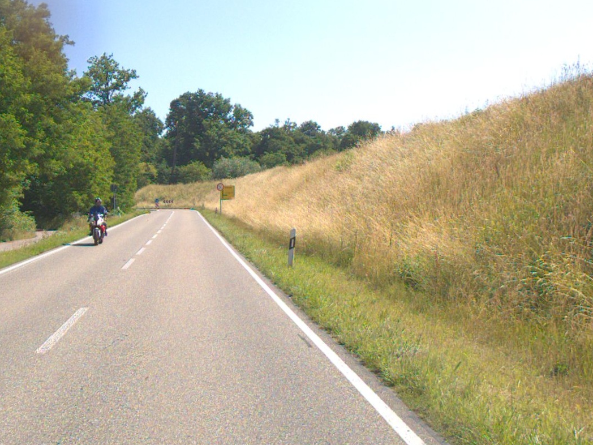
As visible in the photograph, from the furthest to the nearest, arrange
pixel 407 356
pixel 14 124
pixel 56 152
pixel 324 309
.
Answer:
pixel 56 152
pixel 14 124
pixel 324 309
pixel 407 356

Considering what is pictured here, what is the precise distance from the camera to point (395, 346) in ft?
29.6

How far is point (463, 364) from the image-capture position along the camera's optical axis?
326 inches

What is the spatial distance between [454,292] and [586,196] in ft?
7.82

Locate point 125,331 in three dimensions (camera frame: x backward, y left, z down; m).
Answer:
(-10.67, 2.01, 1.23)

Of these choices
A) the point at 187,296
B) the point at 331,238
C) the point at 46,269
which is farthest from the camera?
the point at 331,238

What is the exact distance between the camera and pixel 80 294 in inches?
583

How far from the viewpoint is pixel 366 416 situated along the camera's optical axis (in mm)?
6730

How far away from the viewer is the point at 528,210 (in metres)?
14.2

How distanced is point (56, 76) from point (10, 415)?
4366 cm

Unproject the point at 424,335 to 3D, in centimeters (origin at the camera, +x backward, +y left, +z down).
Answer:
(-1044, -142, 120)

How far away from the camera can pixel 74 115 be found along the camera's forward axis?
50725 mm

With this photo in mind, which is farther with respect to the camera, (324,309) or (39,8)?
(39,8)

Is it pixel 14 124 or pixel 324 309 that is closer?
pixel 324 309

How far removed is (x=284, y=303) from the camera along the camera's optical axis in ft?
46.5

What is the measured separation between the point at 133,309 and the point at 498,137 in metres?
13.7

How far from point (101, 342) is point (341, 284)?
7590mm

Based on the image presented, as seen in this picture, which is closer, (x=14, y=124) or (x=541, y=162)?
(x=541, y=162)

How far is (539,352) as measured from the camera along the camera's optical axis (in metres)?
9.28

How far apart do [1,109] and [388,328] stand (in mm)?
40050

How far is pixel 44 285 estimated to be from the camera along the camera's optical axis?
648 inches

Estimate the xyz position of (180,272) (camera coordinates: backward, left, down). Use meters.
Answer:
(-19.75, 2.53, 1.04)

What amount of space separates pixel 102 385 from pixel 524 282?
6909 mm
